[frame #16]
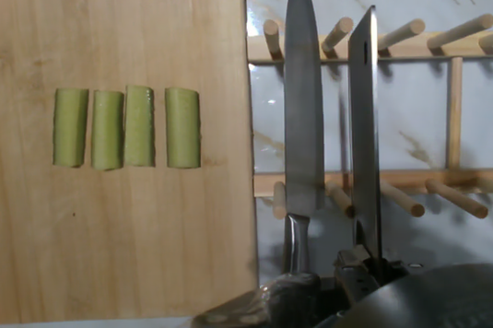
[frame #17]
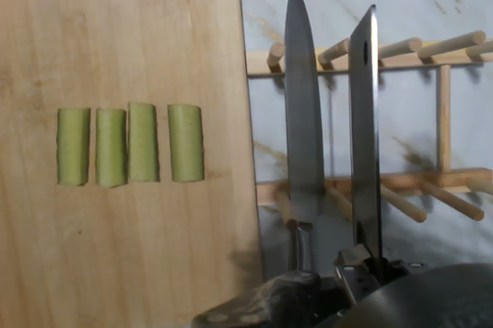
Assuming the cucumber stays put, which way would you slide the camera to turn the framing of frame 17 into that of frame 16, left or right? Right.
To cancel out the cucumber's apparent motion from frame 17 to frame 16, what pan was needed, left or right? Left.
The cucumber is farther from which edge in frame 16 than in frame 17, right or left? Right.
